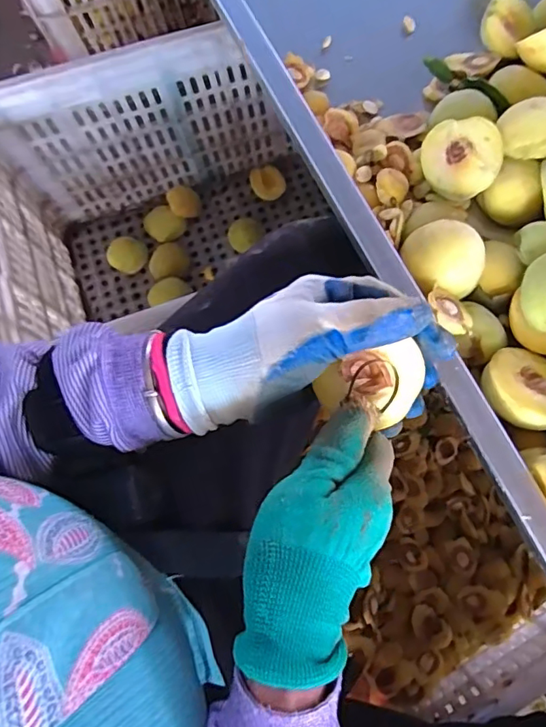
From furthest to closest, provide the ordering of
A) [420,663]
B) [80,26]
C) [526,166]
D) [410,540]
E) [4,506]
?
[80,26] → [410,540] → [420,663] → [526,166] → [4,506]

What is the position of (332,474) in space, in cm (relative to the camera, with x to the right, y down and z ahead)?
(3.1, 5.5, 25.2)

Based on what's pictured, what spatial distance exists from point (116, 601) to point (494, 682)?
37.2 cm

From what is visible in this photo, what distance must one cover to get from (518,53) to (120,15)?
2.119 ft

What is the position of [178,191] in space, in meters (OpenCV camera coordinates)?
(-0.142, -0.275, 0.863)

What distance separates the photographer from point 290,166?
880 millimetres

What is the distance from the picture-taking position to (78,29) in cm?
83.2

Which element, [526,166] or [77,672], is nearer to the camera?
[77,672]

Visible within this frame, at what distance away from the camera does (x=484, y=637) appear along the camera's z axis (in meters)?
0.497

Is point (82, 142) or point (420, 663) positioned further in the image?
point (82, 142)

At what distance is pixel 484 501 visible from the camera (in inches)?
23.19

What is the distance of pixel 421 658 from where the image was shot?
1.638 feet

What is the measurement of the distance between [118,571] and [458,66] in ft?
1.544

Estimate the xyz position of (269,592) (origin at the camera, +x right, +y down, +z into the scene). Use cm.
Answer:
(0.0, 10.2, 23.2)

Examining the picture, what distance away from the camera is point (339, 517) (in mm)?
236

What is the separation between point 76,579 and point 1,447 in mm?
92

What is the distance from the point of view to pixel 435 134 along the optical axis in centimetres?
38.7

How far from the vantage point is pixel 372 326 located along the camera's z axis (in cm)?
25.3

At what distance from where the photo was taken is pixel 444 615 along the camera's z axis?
1.715ft

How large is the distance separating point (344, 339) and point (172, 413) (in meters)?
0.101

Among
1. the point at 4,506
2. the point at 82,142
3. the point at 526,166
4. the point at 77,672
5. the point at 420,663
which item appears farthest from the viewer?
the point at 82,142

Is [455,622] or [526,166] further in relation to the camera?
[455,622]

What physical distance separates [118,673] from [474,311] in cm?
29.8
